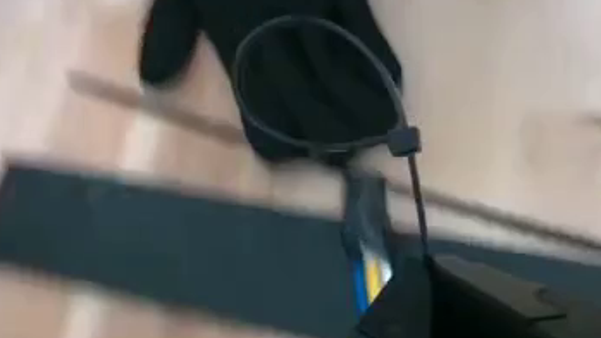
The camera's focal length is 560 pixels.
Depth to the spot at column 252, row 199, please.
24.4 cm
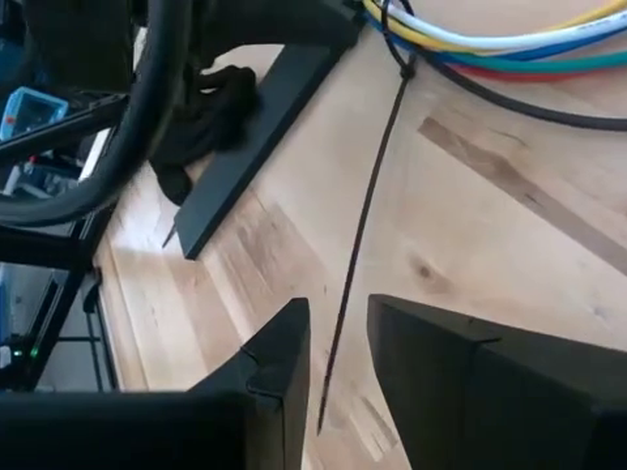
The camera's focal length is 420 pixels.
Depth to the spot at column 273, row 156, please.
30.9 cm
